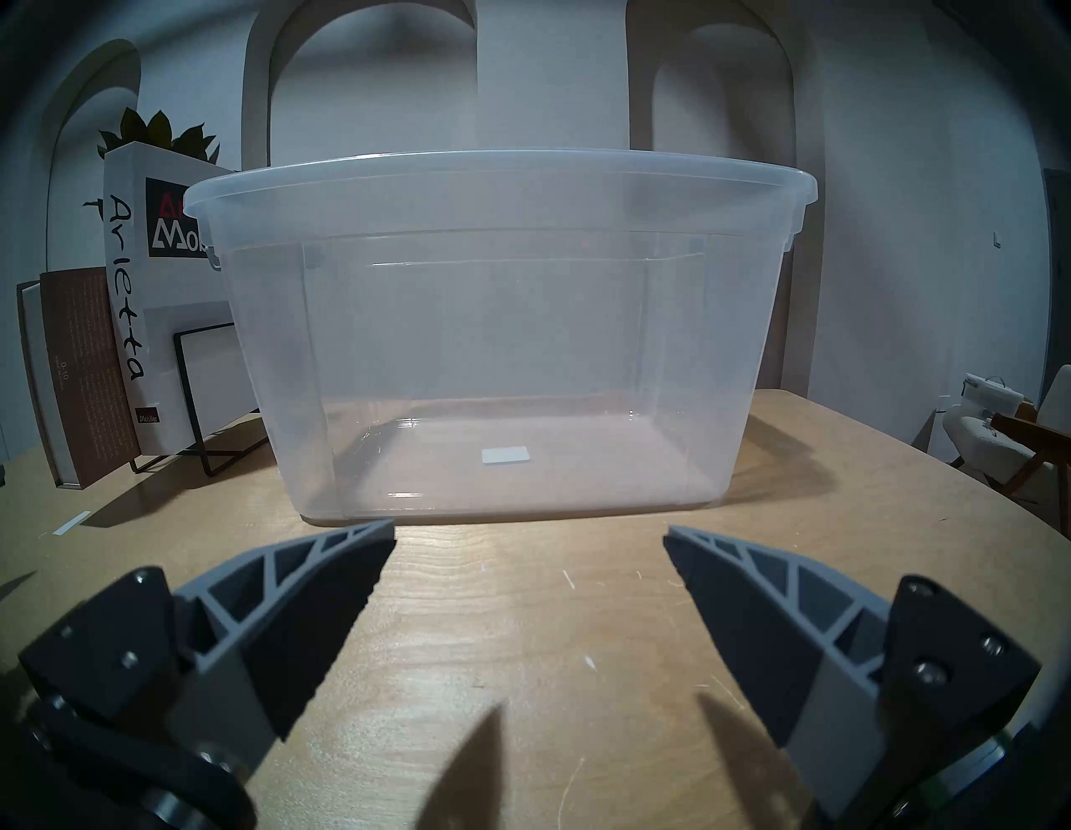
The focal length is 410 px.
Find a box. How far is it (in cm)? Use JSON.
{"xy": [492, 347], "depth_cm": 24.5}
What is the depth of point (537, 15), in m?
1.122
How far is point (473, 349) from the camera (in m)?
0.245
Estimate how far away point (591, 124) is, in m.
1.241
